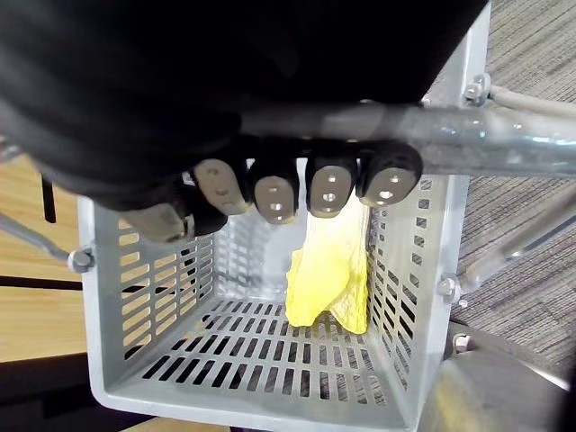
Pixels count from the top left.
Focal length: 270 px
5 centimeters — is the surface at column 205, row 155 closer than that to the camera? Nope
Estimate depth: the surface at column 79, row 51. Approximately 4.1 centimeters
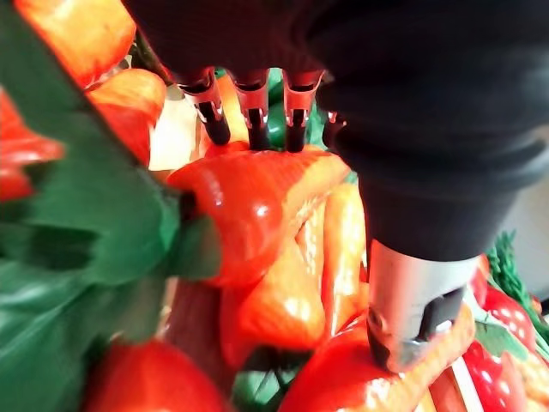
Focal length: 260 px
3 centimeters — is the surface at column 459, row 147 closer than that to the camera? Nope
Estimate depth: the surface at column 257, row 281. Approximately 11.4 centimeters
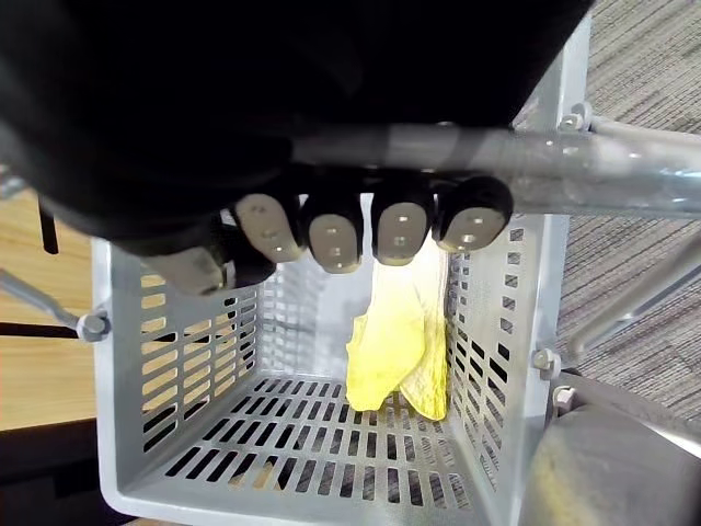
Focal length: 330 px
3 centimeters — is the surface at column 685, row 181 closer than that to the camera? Nope
Estimate depth: the surface at column 585, row 207. Approximately 8.4 centimeters
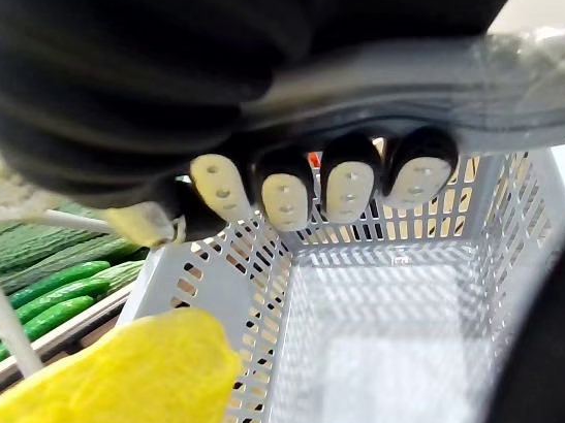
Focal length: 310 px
20 centimeters — is the cabbage seen at column 102, row 393 closer than that to the camera? Yep
Estimate depth: the surface at column 431, row 76. Approximately 6.7 centimeters
